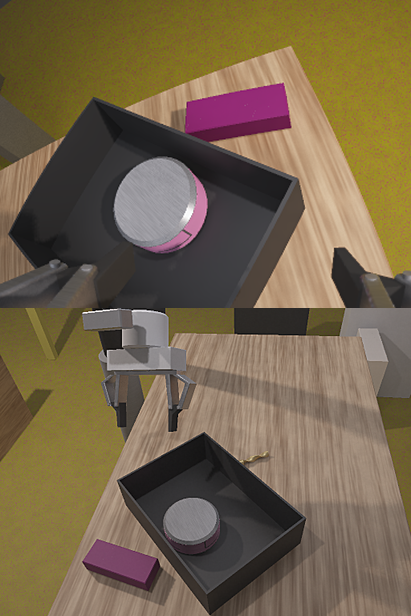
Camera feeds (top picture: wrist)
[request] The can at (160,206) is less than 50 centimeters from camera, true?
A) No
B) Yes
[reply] B)
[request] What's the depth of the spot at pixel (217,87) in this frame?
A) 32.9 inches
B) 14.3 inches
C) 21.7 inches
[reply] B)
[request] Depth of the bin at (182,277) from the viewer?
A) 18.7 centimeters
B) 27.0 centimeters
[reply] B)
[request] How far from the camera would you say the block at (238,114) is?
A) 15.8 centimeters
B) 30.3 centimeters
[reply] B)
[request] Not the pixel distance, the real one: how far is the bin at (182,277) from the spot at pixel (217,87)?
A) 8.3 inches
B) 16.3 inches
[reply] A)
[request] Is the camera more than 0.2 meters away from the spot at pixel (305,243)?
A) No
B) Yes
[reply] B)
